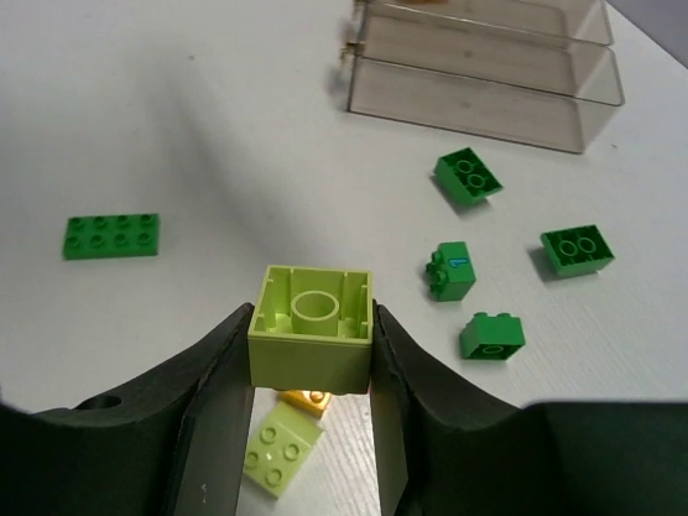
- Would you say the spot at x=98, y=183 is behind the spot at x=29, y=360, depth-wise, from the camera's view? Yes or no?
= Yes
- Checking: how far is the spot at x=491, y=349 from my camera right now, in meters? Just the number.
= 0.324
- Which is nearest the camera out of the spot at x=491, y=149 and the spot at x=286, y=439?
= spot at x=286, y=439
